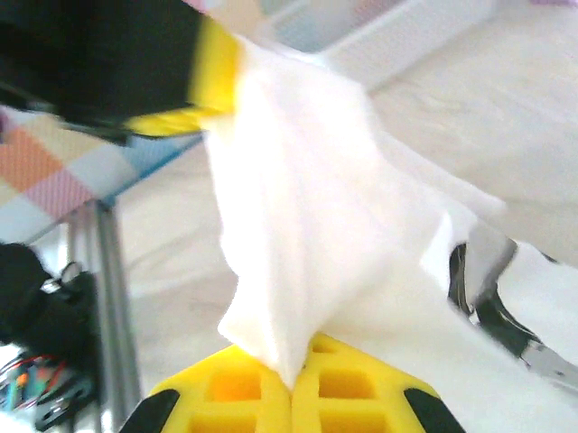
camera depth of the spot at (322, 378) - 3 in
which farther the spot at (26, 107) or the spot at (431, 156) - the spot at (431, 156)
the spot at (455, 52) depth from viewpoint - 20 in
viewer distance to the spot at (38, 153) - 23 in
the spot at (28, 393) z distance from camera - 15 in
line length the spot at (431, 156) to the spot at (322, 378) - 15 in
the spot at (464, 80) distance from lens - 18 in
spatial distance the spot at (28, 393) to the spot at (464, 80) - 25 in
